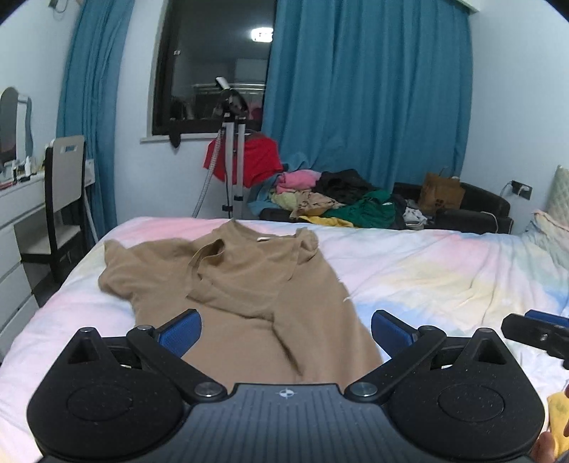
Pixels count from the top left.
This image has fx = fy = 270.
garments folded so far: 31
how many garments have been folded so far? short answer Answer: 31 garments
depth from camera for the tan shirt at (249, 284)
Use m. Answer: 0.41
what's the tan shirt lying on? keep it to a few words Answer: on the bed
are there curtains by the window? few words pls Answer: yes, there are
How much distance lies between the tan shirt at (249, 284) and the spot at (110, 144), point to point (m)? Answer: 1.73
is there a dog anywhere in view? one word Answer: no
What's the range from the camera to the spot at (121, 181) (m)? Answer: 1.56
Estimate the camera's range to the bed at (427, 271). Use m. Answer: 0.55
